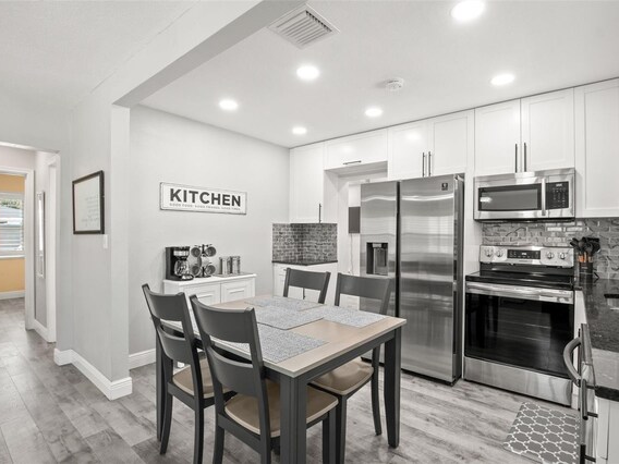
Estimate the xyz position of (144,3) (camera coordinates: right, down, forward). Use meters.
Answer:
(-0.88, -1.22, 1.86)

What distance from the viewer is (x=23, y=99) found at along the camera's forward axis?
10.1 ft

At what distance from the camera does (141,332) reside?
3.45 metres

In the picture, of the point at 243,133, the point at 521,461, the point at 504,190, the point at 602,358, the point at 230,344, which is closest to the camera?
the point at 602,358

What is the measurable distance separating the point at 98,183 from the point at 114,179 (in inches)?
8.5

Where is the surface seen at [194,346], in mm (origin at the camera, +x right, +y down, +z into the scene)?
(-562, 566, 1707)

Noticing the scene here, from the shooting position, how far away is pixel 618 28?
193 centimetres

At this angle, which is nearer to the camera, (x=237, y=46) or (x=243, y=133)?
(x=237, y=46)

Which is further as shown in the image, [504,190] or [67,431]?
[504,190]

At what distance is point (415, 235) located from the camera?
125 inches

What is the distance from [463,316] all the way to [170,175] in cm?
323

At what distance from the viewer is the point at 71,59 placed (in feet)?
8.01

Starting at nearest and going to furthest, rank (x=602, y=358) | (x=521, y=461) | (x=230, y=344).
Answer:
1. (x=602, y=358)
2. (x=230, y=344)
3. (x=521, y=461)

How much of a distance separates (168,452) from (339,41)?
2.69 m

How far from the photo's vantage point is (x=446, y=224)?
300 centimetres

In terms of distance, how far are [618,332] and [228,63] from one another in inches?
106

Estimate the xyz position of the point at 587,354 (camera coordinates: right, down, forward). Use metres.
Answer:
(0.86, 0.38, 1.03)

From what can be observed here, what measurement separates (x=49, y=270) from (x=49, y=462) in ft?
8.96

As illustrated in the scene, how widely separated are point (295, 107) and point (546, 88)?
2.16 metres

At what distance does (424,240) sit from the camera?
3126 millimetres

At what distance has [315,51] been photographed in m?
2.29

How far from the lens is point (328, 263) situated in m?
4.66

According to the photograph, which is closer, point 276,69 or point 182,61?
point 182,61
